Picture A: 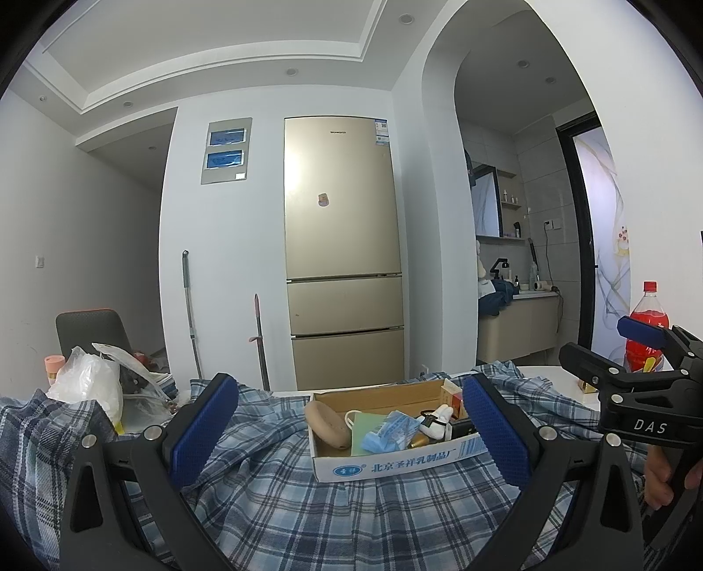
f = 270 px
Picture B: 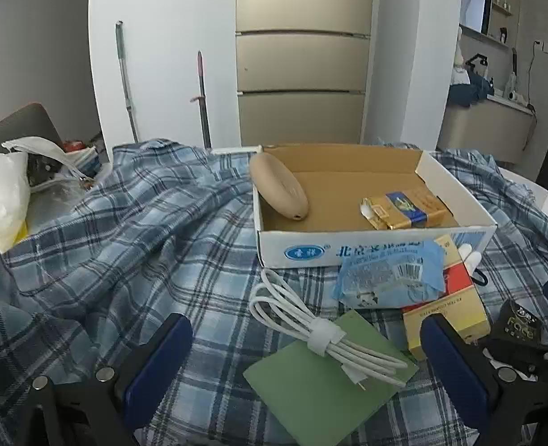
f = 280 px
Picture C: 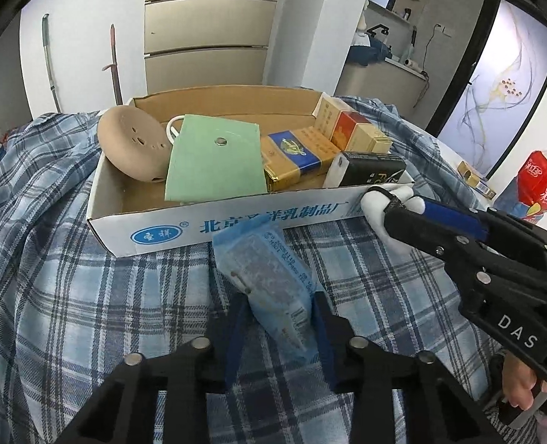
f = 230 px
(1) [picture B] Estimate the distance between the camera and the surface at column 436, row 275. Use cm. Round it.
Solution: About 15 centimetres
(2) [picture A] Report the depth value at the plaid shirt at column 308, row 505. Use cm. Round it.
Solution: About 21 centimetres
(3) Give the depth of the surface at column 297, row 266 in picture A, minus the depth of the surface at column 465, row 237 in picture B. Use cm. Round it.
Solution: 94 centimetres
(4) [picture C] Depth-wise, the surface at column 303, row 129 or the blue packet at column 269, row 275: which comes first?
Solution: The blue packet at column 269, row 275
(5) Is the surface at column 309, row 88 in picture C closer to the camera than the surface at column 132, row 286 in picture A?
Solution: Yes
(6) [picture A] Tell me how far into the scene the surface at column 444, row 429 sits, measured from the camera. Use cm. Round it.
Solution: About 30 centimetres
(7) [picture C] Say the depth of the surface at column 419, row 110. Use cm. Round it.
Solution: About 150 centimetres
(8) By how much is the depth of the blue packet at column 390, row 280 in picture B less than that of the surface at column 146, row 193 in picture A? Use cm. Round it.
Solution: 255 centimetres
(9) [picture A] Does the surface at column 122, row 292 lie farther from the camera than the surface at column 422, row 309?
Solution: Yes
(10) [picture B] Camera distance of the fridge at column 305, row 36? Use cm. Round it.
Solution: About 86 centimetres
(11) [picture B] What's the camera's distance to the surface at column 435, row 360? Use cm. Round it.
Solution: About 8 centimetres
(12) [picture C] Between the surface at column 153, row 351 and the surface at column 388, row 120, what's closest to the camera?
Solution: The surface at column 153, row 351
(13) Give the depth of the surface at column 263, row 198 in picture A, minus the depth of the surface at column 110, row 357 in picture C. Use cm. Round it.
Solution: 149 centimetres
